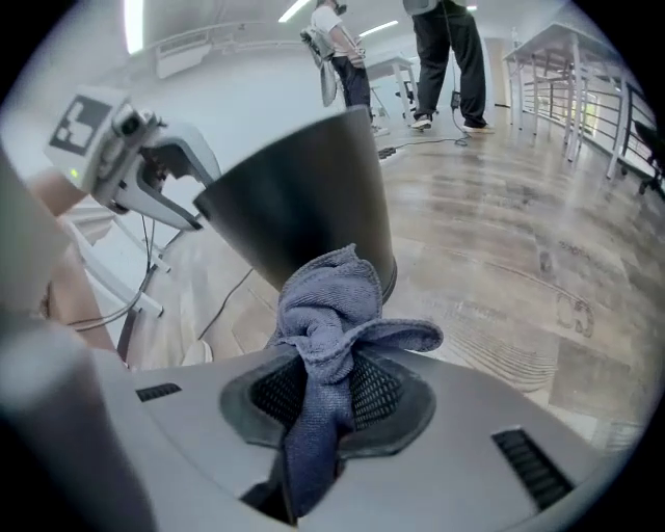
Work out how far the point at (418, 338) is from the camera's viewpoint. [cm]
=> The depth is 8.9 centimetres.
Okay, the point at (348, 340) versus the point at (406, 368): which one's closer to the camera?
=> Pretty sure it's the point at (406, 368).
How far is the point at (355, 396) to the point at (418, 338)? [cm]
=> Close to 5.6 centimetres.
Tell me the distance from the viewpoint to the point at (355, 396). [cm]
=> 8.4 centimetres from the camera.
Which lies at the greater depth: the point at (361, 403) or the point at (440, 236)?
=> The point at (440, 236) is deeper.
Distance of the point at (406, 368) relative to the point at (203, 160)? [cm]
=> I'd say 22.8 centimetres.
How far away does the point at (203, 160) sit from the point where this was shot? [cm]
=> I'd estimate 11.3 centimetres.
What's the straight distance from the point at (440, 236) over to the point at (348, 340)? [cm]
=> The distance is about 31.7 centimetres.
